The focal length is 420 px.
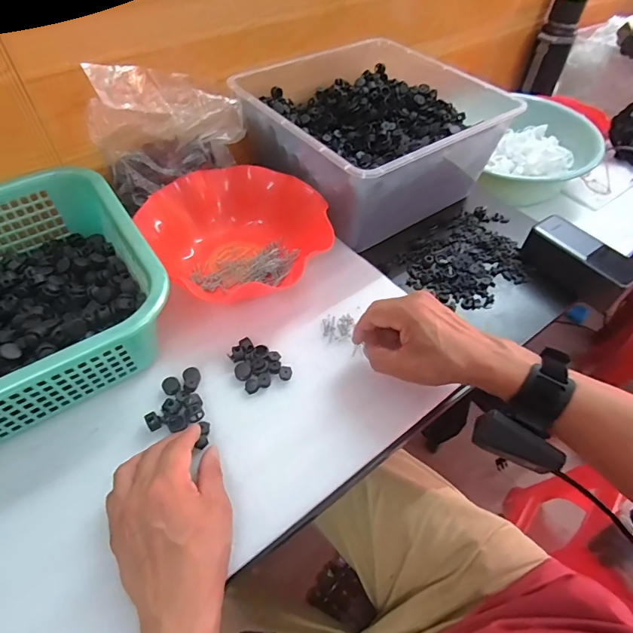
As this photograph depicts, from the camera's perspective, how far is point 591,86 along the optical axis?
99.0 centimetres

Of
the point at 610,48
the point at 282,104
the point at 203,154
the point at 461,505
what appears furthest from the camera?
the point at 610,48

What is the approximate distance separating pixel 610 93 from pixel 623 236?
422 mm

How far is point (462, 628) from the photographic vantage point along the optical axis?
379 millimetres

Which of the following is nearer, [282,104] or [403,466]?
[403,466]

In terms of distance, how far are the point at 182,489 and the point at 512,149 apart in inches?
32.64

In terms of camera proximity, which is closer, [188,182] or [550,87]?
[188,182]

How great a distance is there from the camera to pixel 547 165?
2.595 feet

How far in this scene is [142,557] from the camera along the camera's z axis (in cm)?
29.4

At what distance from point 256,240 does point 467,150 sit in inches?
12.35

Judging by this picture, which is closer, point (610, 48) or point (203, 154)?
point (203, 154)

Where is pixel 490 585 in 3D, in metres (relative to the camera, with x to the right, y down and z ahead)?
(0.174, 0.267, 0.419)

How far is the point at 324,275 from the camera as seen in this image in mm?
534

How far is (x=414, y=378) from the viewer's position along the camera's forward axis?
382mm

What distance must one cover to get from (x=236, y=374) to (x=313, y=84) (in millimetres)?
491

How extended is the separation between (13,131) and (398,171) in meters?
0.67

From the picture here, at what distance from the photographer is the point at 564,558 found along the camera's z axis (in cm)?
64.6

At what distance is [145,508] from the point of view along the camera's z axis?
0.963 ft

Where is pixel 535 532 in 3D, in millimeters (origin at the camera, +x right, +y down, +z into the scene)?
(512, 505, 984)

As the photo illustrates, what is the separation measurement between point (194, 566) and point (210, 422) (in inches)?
5.36

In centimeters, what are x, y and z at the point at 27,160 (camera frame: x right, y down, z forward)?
(-51.4, -27.8, 74.8)

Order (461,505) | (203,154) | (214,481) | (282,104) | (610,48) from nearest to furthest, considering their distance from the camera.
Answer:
(214,481) → (461,505) → (203,154) → (282,104) → (610,48)

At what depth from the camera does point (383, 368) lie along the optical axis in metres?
0.40
